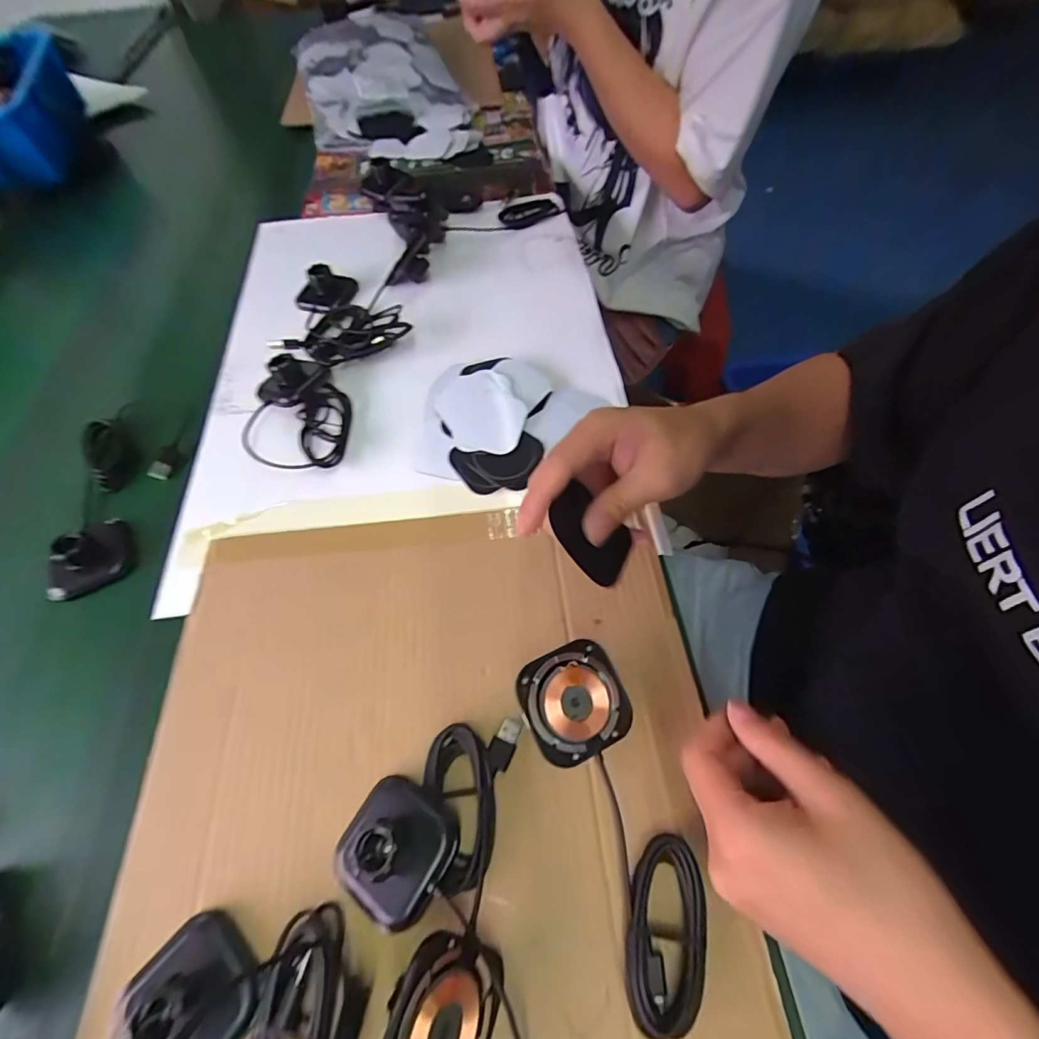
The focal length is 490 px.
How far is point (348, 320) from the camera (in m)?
0.481
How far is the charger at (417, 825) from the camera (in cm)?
26.8
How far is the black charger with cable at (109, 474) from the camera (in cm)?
41.2
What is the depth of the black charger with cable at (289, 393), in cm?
42.9
